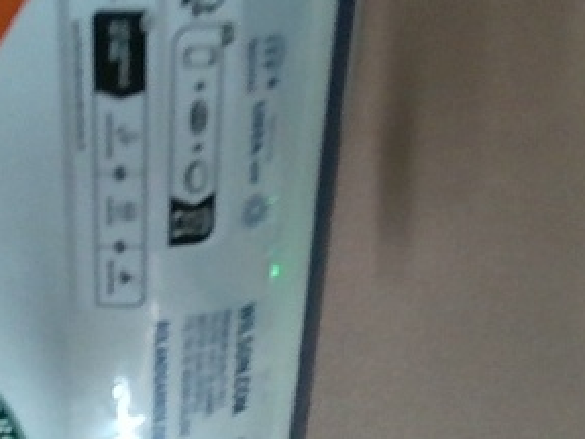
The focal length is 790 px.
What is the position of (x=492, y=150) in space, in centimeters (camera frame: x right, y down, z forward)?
(4.5, -1.6, 18.6)

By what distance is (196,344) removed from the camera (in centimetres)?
11.1

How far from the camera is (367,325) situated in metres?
0.20

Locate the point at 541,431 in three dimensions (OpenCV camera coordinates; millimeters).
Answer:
(68, 59, 225)

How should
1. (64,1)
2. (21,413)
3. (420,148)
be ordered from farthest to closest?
(420,148) → (21,413) → (64,1)

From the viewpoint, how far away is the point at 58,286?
0.337ft

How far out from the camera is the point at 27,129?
94 millimetres

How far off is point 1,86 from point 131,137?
0.02 meters

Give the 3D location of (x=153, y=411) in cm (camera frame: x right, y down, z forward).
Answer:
(-2.0, 2.8, 11.4)

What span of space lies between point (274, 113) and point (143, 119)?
0.02m

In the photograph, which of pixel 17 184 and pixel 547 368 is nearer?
pixel 17 184

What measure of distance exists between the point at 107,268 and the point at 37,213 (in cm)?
1.2

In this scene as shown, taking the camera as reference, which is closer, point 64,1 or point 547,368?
point 64,1

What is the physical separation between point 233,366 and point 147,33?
0.168 ft

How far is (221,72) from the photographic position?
9.6 cm

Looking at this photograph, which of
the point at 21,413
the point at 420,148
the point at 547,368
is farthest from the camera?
the point at 547,368

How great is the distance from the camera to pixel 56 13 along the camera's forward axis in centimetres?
8.8

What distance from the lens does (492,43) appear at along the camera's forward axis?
174 mm

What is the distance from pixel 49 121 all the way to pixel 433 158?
4.31 inches

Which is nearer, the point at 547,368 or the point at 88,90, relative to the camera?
the point at 88,90

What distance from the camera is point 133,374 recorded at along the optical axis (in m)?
0.11

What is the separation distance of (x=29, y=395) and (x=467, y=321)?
125 mm

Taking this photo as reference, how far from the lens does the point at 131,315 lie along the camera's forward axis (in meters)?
0.11
